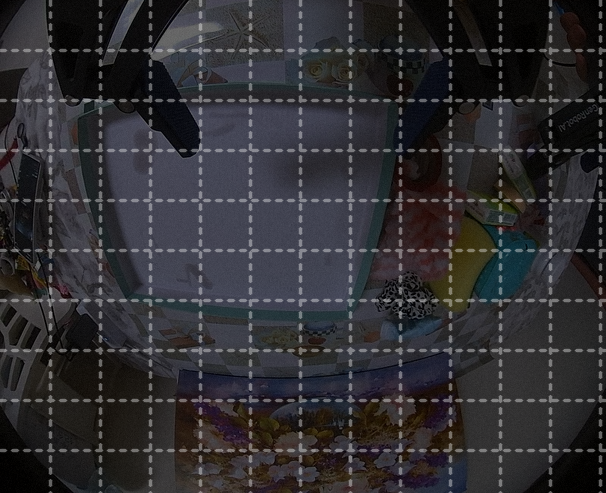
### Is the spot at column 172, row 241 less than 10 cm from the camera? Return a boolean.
False

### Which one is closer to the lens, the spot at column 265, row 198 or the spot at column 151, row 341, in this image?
The spot at column 265, row 198

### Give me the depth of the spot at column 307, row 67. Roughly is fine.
Approximately 16 cm

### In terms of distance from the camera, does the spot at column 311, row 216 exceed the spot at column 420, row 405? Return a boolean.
False

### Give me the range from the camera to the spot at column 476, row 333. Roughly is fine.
Approximately 38 cm

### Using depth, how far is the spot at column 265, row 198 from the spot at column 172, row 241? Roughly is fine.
Approximately 12 cm

